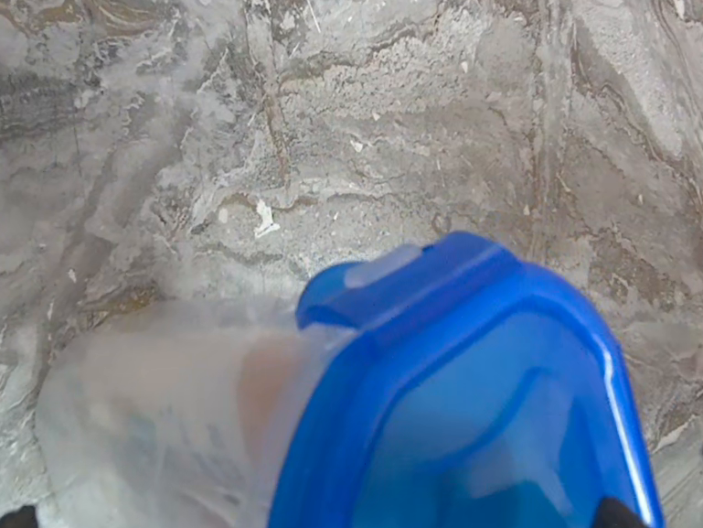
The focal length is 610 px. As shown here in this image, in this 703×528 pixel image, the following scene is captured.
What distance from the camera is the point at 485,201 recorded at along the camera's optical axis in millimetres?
334

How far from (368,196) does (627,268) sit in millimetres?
237

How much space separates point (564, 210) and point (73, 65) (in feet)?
0.96

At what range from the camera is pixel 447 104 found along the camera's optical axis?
31.6cm

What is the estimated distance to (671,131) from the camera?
0.49 meters

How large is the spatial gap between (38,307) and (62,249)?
0.02 meters

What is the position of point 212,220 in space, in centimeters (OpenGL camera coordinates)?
(-5.3, 1.6, -22.6)

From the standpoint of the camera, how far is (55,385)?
0.19 metres

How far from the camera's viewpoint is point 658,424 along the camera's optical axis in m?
0.45

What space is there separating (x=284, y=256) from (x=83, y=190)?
0.08 m

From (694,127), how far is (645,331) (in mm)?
189

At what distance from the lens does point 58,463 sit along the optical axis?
0.602 feet

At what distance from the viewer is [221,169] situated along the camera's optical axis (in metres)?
0.23

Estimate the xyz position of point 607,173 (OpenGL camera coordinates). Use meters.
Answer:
(0.170, 0.059, -0.422)

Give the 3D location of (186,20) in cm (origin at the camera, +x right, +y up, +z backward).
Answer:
(-6.3, 8.6, -22.0)

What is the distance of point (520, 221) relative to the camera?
1.158 ft

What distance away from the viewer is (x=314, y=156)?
0.847 feet
